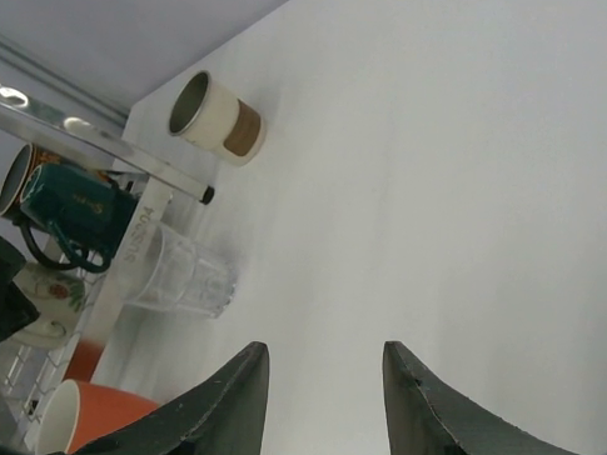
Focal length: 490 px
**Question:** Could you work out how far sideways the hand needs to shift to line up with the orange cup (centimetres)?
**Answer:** left by 20.9

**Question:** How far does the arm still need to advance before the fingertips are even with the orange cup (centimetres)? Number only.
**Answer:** 10.3

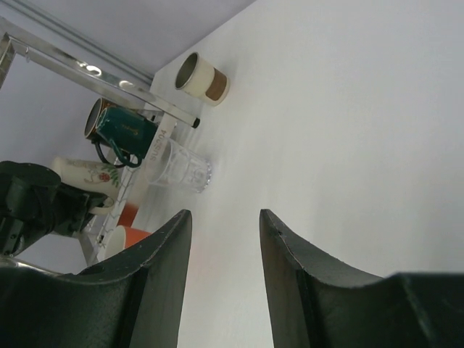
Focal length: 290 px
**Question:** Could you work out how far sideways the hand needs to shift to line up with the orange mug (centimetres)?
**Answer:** left by 16.2

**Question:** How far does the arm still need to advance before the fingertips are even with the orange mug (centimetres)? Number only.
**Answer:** 13.3

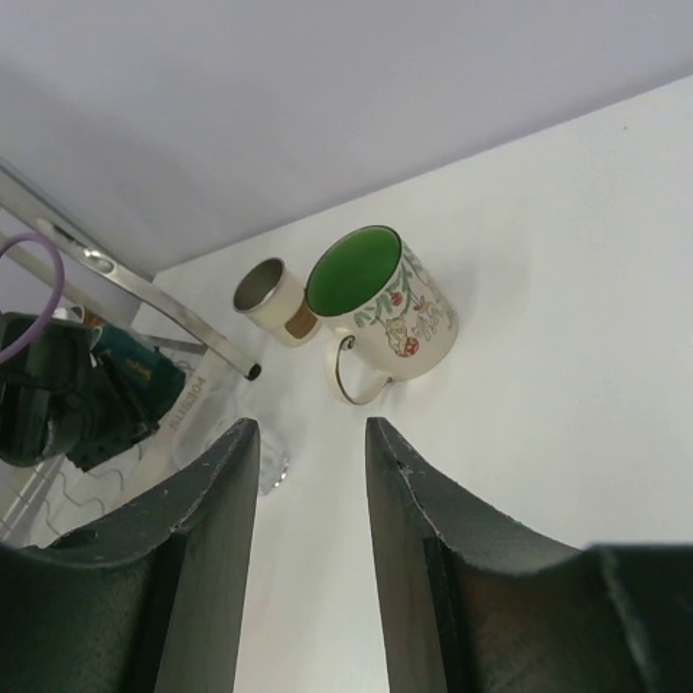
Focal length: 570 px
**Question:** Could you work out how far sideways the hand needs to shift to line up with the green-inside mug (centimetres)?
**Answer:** right by 5.4

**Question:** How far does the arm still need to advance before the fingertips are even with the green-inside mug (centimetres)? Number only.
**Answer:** 24.6

